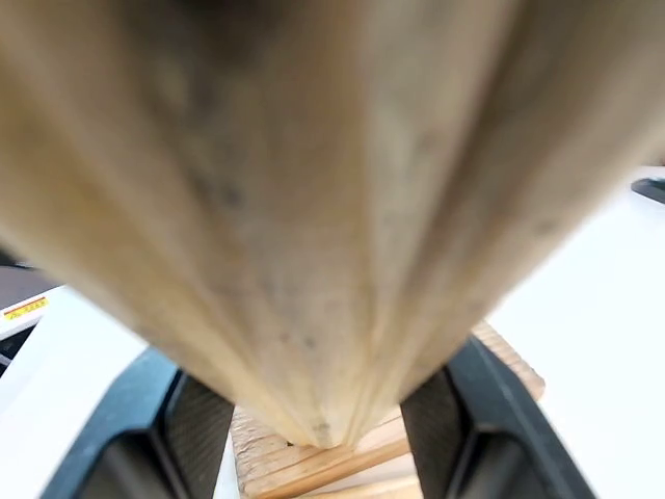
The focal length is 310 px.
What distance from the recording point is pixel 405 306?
55 millimetres

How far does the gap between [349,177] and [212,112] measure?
0.018m

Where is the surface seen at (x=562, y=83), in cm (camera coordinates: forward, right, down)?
(3.6, 2.7, -2.1)

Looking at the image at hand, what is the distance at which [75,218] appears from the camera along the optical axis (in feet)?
0.141

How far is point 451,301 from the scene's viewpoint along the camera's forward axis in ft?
0.183

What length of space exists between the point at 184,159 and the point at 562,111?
0.152 ft

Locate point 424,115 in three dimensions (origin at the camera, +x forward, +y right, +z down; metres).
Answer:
(0.037, 0.012, -0.018)

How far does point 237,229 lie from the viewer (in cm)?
4.4

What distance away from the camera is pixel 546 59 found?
1.38 inches

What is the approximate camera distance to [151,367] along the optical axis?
0.209 feet

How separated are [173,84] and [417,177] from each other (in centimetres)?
3.1

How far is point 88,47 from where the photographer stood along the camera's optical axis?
0.110 feet

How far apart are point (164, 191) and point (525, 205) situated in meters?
0.049

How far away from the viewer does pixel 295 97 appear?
0.116 feet

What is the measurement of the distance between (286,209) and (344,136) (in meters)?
0.012

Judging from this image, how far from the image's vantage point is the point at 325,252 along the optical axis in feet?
0.153

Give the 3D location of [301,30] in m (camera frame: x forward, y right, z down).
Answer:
(0.032, -0.002, -0.024)
